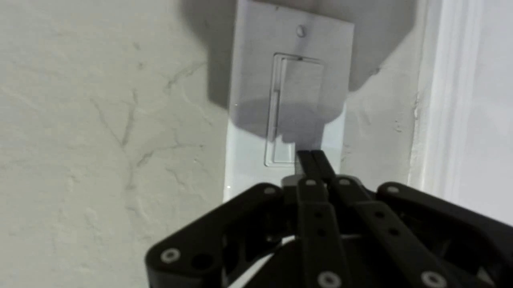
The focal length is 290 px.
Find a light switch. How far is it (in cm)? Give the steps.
Pixel: (298, 71)
Edges: (290, 165), (300, 56)
Size in pixels = √((300 - 290)² + (165 - 56)²) = 109 px
Real size ≈ 6.8 cm
Depth = focal length · real size / size in pixels = 290 · 6.8 / 109 = 18.1 cm
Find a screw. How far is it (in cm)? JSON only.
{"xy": [170, 255], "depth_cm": 8.6}
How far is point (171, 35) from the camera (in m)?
0.16
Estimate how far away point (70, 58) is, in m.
0.14
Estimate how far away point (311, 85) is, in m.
0.18
